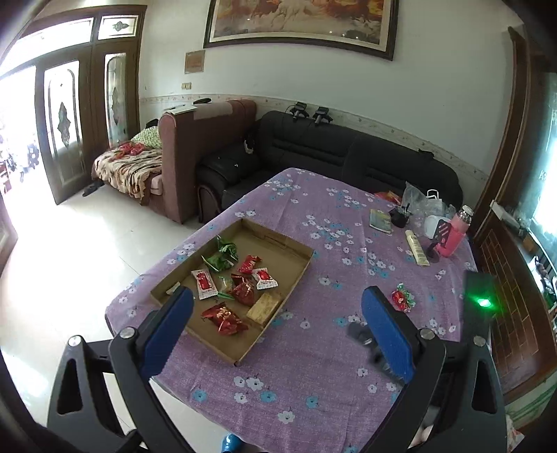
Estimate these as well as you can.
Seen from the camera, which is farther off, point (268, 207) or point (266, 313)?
point (268, 207)

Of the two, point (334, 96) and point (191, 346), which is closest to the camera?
point (191, 346)

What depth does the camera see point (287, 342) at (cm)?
33.3

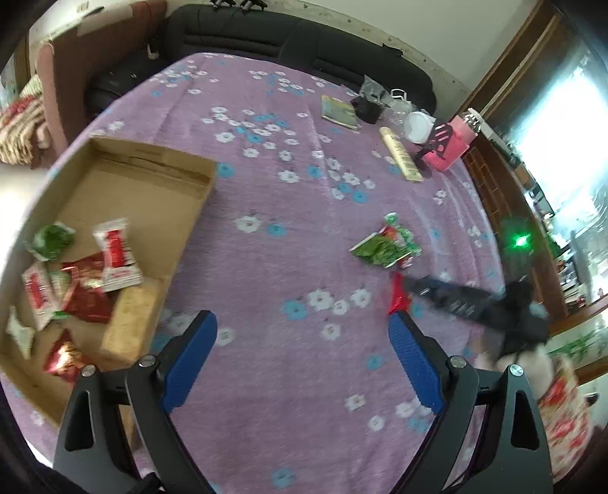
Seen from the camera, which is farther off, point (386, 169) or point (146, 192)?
point (386, 169)

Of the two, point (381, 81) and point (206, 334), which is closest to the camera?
point (206, 334)

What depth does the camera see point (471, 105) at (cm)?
103.7

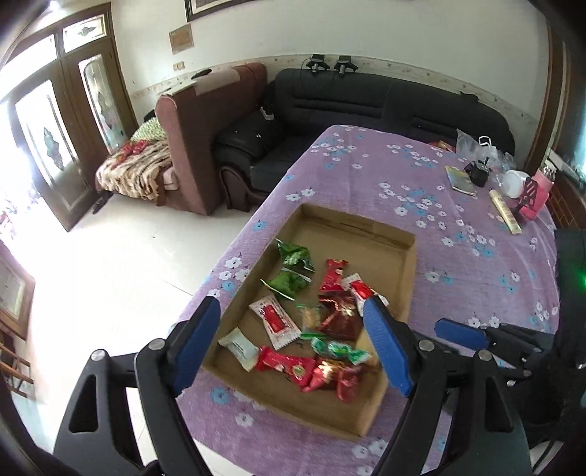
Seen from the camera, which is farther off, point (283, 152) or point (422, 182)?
point (283, 152)

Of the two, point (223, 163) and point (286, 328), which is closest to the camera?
point (286, 328)

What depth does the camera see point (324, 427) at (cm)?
16.3

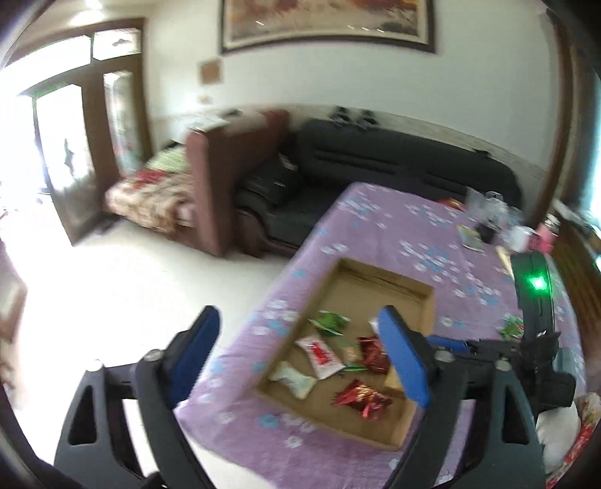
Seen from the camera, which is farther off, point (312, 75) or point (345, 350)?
point (312, 75)

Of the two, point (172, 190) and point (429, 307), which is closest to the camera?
point (429, 307)

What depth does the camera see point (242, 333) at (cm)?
34.1

